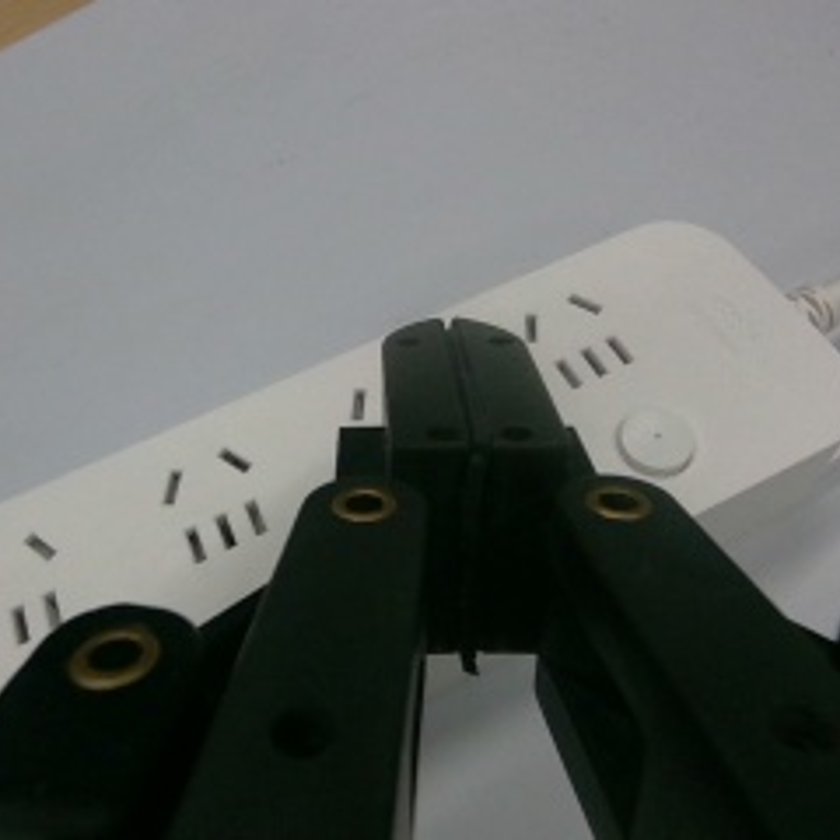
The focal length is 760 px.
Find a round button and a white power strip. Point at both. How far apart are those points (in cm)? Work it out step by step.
Round button: pixel (656, 435), depth ~ 15.3 cm
White power strip: pixel (701, 383), depth ~ 15.9 cm
Offset across the image ~ 1.6 cm
Depth offset = 15.9 - 15.3 = 0.6 cm
Straight-line distance = sqrt(offset across the image**2 + depth offset**2) = sqrt(1.6**2 + 0.6**2) = 1.7 cm
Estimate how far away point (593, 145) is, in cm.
24.4
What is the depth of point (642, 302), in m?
0.17
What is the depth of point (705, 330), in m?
0.17
